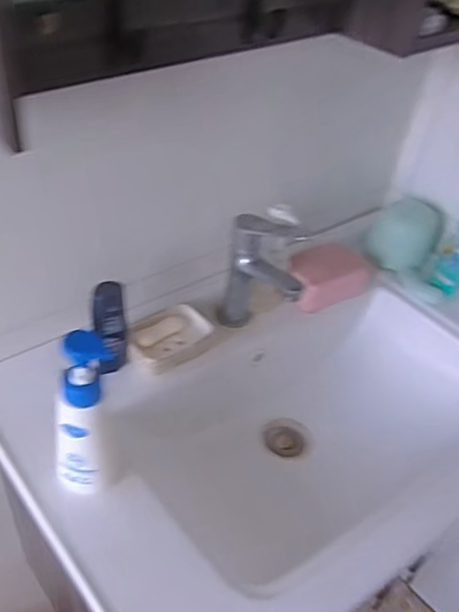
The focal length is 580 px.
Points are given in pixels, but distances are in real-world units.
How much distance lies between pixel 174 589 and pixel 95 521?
11.1cm

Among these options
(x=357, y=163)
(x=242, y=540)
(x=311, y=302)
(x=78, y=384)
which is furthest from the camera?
(x=357, y=163)

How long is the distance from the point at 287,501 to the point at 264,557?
0.09 meters

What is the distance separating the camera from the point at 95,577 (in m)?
0.54

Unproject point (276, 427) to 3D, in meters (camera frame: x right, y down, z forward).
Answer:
(0.070, 0.190, 0.882)

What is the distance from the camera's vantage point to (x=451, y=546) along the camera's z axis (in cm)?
122.8

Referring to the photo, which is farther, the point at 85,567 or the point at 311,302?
the point at 311,302

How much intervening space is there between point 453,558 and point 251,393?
2.340ft

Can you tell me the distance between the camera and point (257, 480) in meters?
0.83

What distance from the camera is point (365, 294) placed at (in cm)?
97.9

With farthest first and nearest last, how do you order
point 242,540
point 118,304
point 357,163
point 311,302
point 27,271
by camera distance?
point 27,271 → point 357,163 → point 311,302 → point 242,540 → point 118,304

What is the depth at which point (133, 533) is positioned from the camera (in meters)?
0.59

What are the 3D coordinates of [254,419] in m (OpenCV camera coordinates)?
(0.036, 0.175, 0.868)

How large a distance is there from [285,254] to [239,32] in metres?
0.30

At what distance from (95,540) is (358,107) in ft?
2.60

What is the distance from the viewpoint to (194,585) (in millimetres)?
564

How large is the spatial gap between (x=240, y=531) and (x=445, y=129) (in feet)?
2.31

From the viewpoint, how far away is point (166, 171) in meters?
1.05

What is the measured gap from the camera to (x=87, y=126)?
103.2 cm

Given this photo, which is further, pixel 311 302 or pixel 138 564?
pixel 311 302

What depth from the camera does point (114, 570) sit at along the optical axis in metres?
0.55

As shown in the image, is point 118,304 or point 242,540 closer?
point 118,304

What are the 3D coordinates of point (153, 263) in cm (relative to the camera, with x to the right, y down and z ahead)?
(-15.6, -8.1, 117.0)
